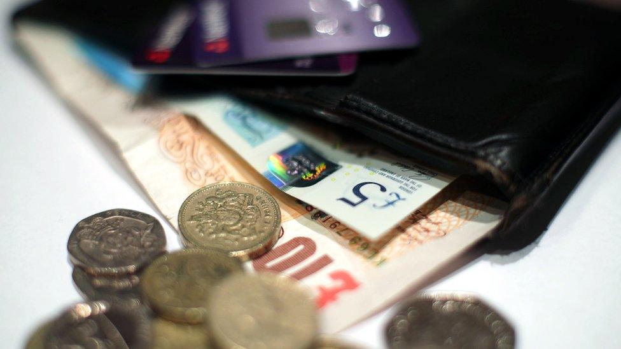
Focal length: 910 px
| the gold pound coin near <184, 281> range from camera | 0.189 meters |
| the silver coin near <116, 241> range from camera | 0.201 meters |
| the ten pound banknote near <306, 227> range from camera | 0.213 meters |
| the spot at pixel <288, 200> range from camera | 0.220 meters |
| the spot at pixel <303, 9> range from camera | 0.245 meters |
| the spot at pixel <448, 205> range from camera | 0.214 meters |
